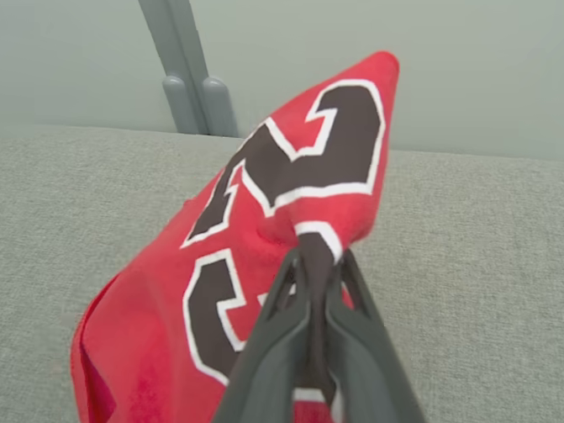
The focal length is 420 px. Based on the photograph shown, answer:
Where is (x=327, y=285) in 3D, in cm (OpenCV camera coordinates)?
(1.0, 1.6, 8.7)

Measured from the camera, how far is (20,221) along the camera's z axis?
12.92 inches

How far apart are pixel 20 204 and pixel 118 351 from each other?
0.226 metres

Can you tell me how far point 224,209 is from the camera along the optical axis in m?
0.131

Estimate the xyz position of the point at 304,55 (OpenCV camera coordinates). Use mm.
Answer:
(33, -223, 594)

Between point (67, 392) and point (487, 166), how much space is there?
1.159ft

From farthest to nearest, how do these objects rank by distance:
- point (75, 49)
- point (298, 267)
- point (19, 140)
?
1. point (75, 49)
2. point (19, 140)
3. point (298, 267)

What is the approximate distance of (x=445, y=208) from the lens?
1.019ft

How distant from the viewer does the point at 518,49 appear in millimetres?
515

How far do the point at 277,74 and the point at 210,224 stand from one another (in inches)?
21.20

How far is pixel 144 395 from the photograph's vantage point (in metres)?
0.159

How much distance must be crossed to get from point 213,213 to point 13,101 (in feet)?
2.761

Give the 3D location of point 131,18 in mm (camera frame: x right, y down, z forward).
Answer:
(-217, -280, 613)

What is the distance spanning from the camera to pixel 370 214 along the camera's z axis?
10.1 centimetres

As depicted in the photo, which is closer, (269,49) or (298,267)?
(298,267)

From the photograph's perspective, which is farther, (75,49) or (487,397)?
(75,49)

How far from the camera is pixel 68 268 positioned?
295 millimetres

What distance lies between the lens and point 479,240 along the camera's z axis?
0.287m

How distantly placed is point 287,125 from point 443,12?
48.4 centimetres

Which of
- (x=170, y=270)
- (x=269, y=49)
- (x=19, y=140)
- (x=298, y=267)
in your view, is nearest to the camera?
(x=298, y=267)

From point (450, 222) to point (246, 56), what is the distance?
0.435m

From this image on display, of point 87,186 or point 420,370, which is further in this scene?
point 87,186

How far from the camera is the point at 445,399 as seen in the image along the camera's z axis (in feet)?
0.719
